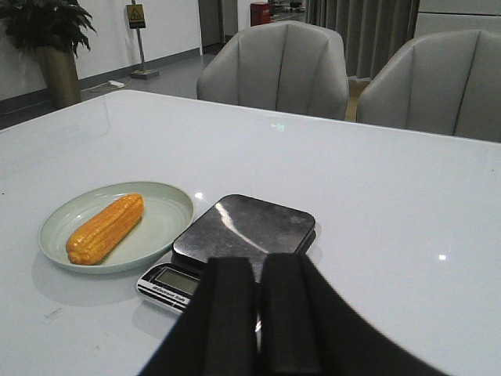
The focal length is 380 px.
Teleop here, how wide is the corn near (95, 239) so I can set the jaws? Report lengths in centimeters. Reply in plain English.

The breadth of the corn near (95, 239) is about 4.5 centimeters.

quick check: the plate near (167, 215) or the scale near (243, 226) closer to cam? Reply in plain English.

Comparing how far the plate near (167, 215) and the scale near (243, 226) are from the camera, the nearer is the scale.

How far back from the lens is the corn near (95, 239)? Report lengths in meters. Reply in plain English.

The depth of the corn near (95, 239) is 0.455 meters.

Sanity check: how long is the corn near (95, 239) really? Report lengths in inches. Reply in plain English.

In real life, the corn near (95, 239) is about 5.0 inches long.

